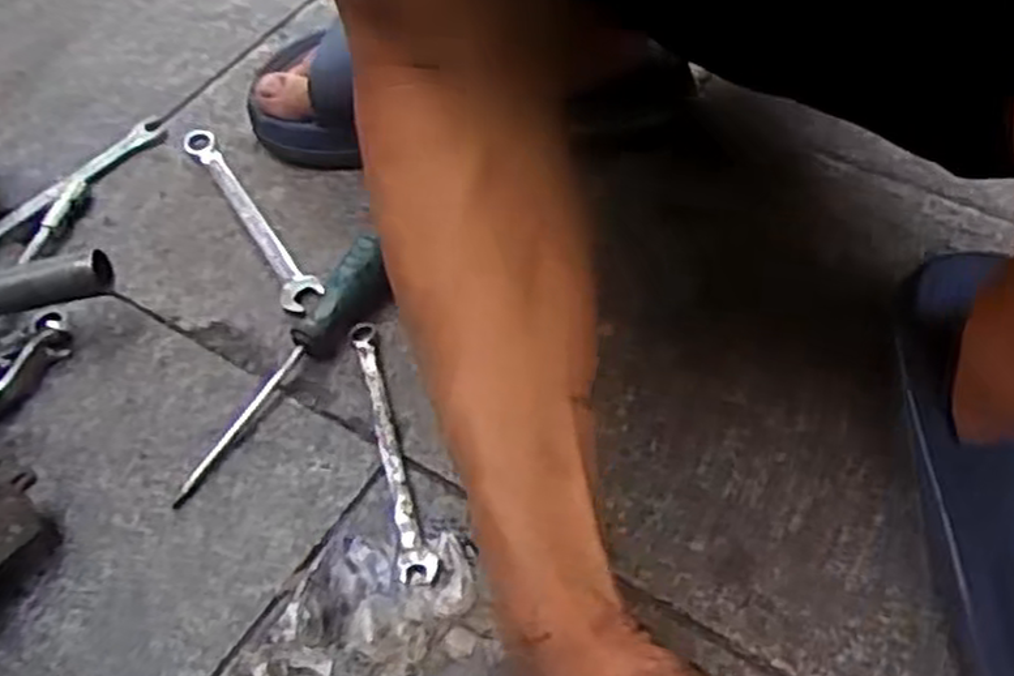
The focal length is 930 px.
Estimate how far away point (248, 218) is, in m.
0.582
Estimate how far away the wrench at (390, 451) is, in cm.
48.6
